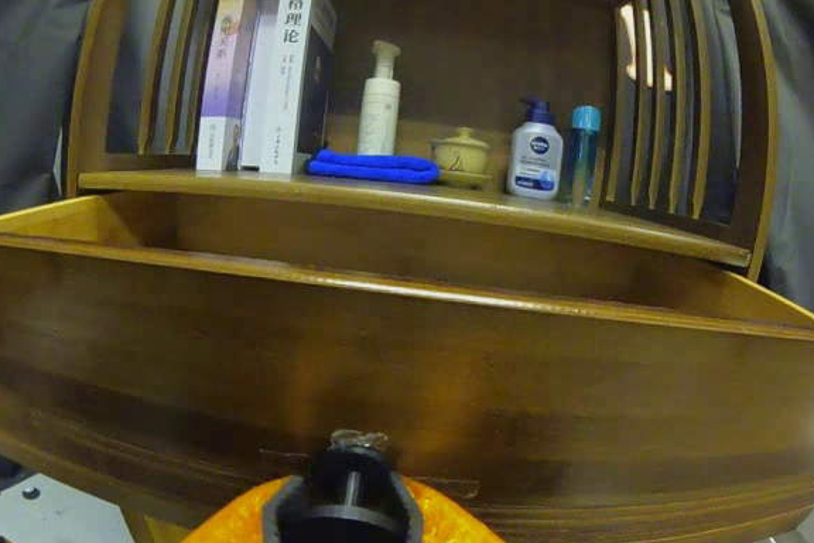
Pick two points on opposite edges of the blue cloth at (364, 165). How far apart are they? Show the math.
Physical size ≈ 13.6 cm
Endpoints: (309, 161), (438, 172)
Size in the image = √((438 - 309)² + (172 - 161)²) = 129 px
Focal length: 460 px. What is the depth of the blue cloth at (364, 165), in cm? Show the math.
Distance from the camera = focal length × physical size / size in the image = 460 × 13.6 / 129 = 48.5 cm
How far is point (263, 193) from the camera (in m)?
0.303
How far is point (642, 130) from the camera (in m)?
0.441
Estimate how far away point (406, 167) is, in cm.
46.6
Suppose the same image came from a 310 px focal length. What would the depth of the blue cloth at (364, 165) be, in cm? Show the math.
Distance from the camera = focal length × physical size / size in the image = 310 × 13.6 / 129 = 32.7 cm
